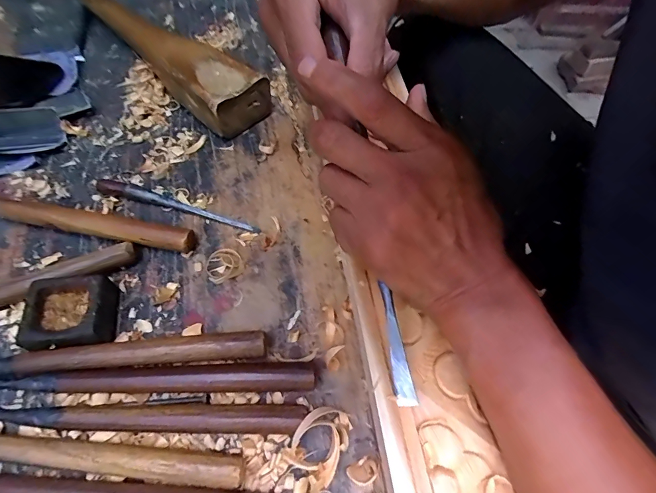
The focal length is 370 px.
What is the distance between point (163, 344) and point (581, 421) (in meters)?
0.244

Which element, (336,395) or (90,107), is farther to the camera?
(90,107)

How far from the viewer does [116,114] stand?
1.241ft

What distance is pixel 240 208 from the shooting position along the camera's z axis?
1.068 ft

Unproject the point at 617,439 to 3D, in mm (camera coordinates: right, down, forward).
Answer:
(140, 93, 180)

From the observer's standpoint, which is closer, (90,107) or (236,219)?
(236,219)

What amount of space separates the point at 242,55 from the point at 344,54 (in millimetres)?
242

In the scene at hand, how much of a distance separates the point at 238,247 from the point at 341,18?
18.3 cm

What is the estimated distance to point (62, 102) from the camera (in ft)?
1.190

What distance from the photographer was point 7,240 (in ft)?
0.990

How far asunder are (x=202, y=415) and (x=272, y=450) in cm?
4.9

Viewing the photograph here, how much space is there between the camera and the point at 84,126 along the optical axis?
0.361 metres

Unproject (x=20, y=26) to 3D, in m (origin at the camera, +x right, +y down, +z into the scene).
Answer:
(-0.364, -0.260, 0.435)

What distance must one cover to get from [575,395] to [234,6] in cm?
55.6

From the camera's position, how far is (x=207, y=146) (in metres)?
0.358

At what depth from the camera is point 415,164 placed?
0.642 feet

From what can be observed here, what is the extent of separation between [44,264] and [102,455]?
0.515 feet

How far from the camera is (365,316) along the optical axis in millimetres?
258

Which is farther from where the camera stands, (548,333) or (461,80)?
(461,80)

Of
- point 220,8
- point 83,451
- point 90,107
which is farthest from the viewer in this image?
point 220,8

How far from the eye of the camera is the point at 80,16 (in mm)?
448

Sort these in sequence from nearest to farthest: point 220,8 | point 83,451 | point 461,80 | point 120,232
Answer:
point 83,451, point 120,232, point 461,80, point 220,8

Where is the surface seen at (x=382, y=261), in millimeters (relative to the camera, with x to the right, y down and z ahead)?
(30, 8, 203)
